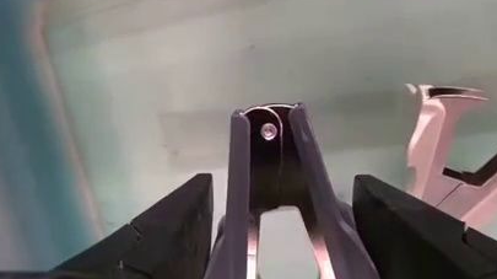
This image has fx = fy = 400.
1. Would you need to slide right to line up with the pale remover at (495,162)? Write 1 for yes and 0 for no.
1
2. Quick one: lateral offset from the jaws to the dark remover at (275,175), in inches? Use signs: + is right.
-0.1
3. how much further forward from the jaw tips to the pale remover at (495,162)
Report lengths in inches.
0.7
4. What distance is the dark remover at (275,175) from the camera at, in inches?
4.2
